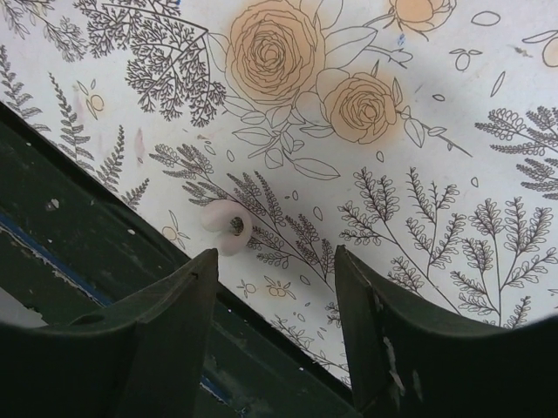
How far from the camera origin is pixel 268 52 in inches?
5.34

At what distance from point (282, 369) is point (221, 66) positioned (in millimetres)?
167

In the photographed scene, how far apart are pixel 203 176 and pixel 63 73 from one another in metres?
0.085

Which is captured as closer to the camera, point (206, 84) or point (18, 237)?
point (206, 84)

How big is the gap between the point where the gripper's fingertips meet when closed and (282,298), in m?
0.039

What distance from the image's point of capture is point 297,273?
0.560 feet

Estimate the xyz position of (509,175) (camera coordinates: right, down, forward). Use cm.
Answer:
(8.8, -1.4, 12.9)

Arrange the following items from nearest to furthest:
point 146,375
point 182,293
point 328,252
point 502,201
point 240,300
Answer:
point 146,375
point 182,293
point 502,201
point 328,252
point 240,300

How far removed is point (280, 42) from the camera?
0.436 ft

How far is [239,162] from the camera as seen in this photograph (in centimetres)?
15.7

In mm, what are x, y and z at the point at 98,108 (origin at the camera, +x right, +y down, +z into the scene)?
(-88, -51, 166)

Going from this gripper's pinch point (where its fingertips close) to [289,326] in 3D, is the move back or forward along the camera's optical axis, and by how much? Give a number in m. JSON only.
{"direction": "forward", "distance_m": 0.036}

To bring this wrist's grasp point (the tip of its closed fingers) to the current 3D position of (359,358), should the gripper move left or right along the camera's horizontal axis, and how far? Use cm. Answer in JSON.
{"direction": "right", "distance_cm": 2.6}

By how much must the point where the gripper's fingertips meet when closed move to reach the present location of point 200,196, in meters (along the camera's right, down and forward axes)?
(-0.037, -0.027, 0.020)

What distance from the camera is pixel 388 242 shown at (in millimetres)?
152

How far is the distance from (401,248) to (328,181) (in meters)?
0.044

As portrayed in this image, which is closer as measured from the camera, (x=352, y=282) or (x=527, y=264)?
(x=352, y=282)

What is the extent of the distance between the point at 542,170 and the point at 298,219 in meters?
0.097

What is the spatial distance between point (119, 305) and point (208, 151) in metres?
0.089

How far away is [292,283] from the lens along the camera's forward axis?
17.4cm

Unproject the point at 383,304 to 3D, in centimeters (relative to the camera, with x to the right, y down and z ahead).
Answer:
(2.6, 2.3, 8.6)

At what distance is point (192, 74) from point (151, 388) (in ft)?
0.403

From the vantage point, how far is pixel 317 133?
14.2 cm

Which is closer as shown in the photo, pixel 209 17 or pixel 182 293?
pixel 182 293

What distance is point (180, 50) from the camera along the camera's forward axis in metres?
0.145

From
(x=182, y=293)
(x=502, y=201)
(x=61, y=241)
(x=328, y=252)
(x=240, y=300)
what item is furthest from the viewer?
(x=61, y=241)

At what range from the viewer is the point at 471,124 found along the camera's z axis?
4.96 inches
